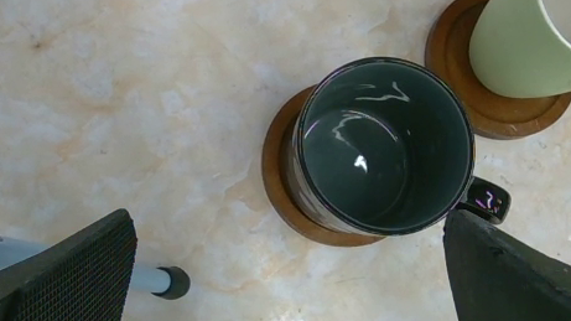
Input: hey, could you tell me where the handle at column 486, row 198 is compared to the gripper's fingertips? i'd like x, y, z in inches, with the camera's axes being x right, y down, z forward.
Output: (4.1, 0.1, 5.1)
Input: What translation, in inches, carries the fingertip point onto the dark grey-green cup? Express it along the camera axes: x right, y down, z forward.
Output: (2.3, -0.9, 8.0)
